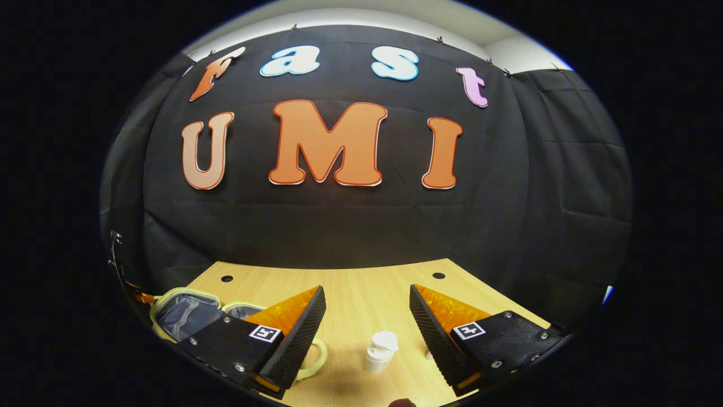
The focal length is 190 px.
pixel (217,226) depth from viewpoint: 20.7 inches
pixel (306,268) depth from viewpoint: 25.8 inches
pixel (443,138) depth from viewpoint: 22.3 inches
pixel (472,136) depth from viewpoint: 23.1 inches
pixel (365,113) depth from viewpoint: 19.1 inches
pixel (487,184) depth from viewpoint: 26.2 inches
